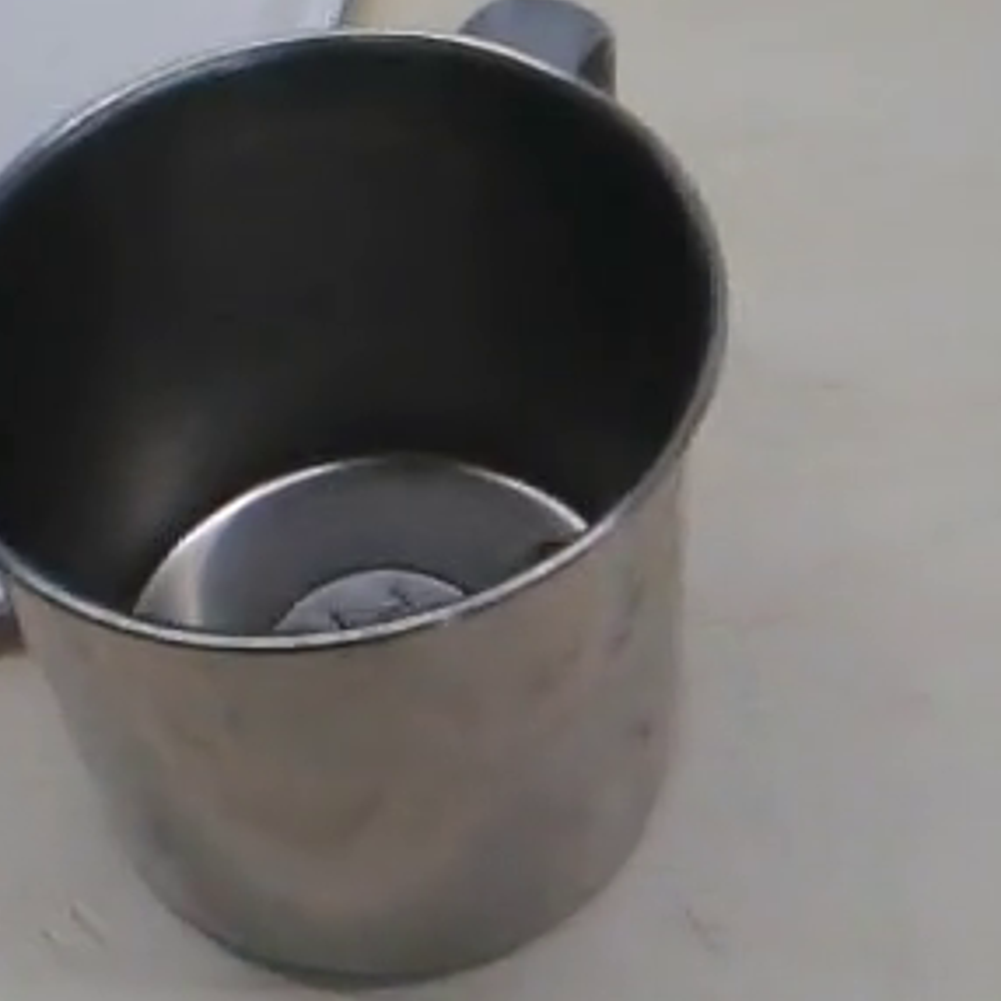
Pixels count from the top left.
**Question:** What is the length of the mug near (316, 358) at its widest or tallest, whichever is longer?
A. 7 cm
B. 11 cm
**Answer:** B. 11 cm

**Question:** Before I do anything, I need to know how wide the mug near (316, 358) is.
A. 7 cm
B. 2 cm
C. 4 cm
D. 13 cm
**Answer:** A. 7 cm

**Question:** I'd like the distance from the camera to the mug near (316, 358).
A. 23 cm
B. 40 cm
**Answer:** A. 23 cm

